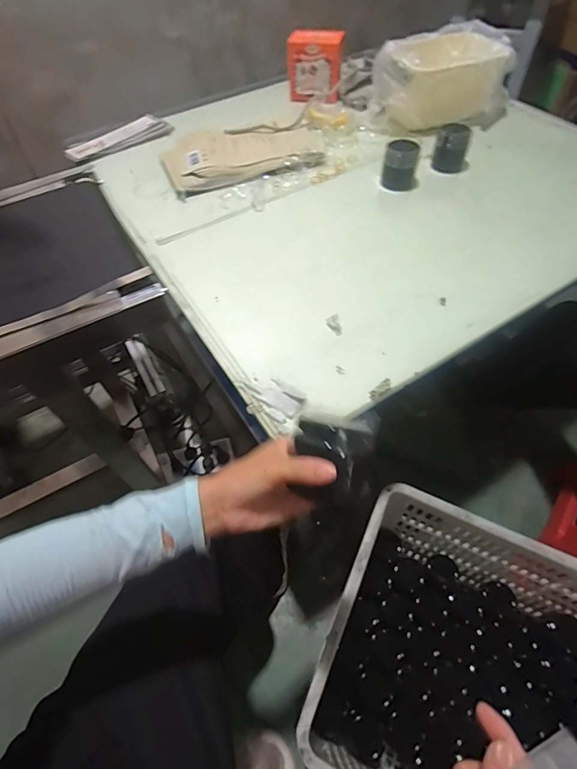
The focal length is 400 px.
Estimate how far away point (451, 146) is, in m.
0.794
